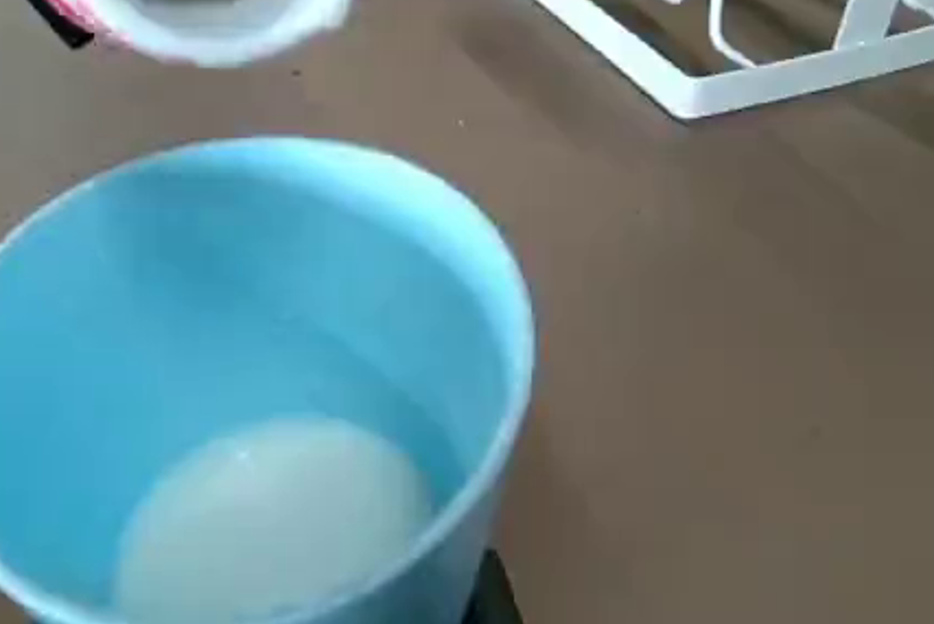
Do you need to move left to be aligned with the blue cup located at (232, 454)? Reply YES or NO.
YES
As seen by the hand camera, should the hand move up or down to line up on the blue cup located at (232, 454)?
up
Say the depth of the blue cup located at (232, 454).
15.9 centimetres
